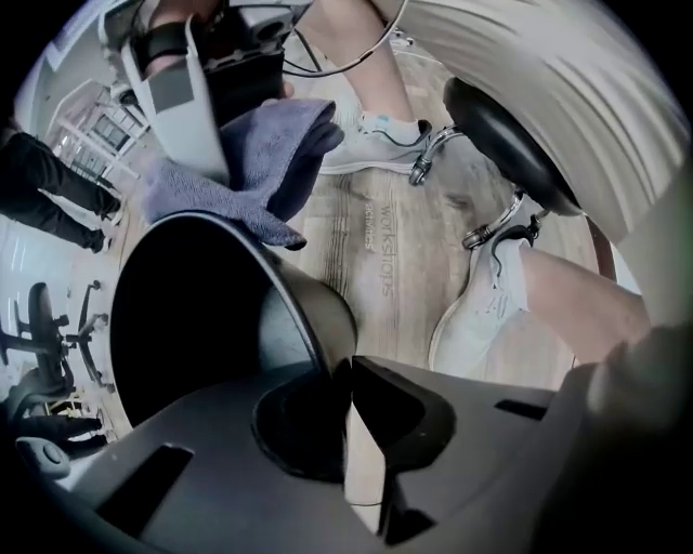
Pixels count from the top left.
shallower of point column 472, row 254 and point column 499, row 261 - point column 499, row 261
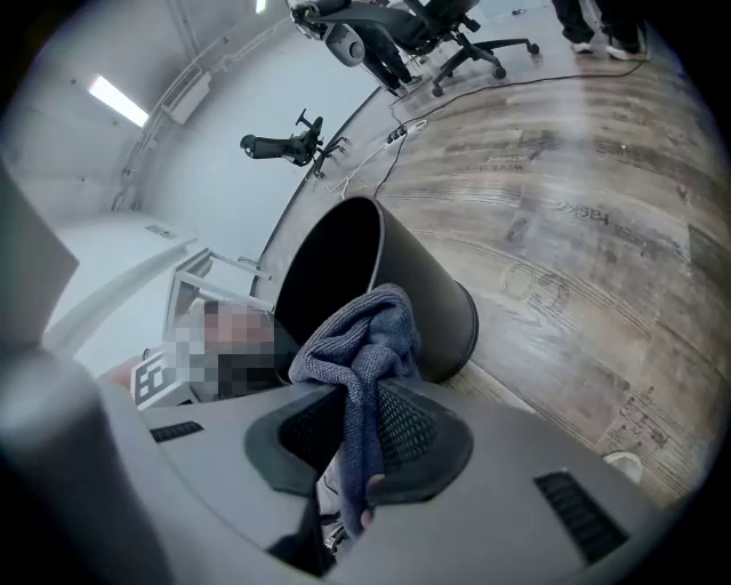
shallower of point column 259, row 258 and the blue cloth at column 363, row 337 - the blue cloth at column 363, row 337
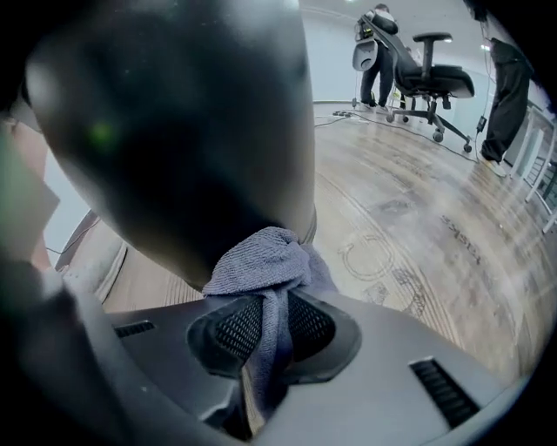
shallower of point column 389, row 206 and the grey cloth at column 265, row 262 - the grey cloth at column 265, row 262
